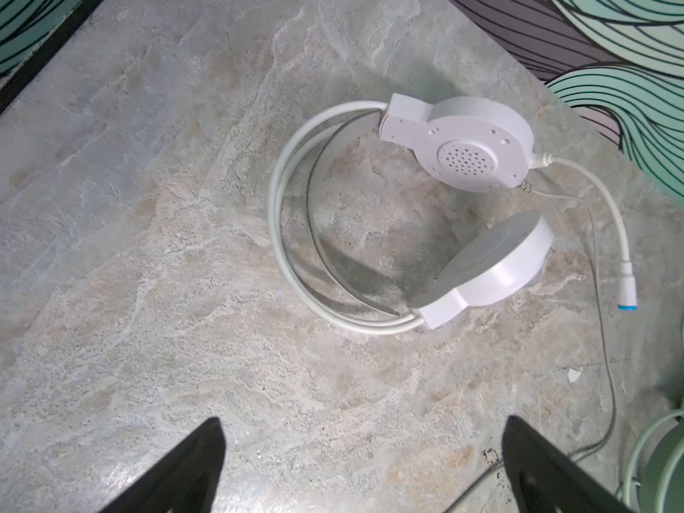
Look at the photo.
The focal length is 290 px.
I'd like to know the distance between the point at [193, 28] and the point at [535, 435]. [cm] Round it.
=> roughly 35 cm
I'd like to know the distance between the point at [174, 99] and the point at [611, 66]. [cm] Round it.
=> roughly 49 cm
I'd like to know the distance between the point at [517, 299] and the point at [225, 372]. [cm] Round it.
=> roughly 30 cm
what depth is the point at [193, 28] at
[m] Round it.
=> roughly 0.26 m
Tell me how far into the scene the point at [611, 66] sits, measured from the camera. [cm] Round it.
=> roughly 34 cm
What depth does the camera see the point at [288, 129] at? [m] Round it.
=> roughly 0.27 m
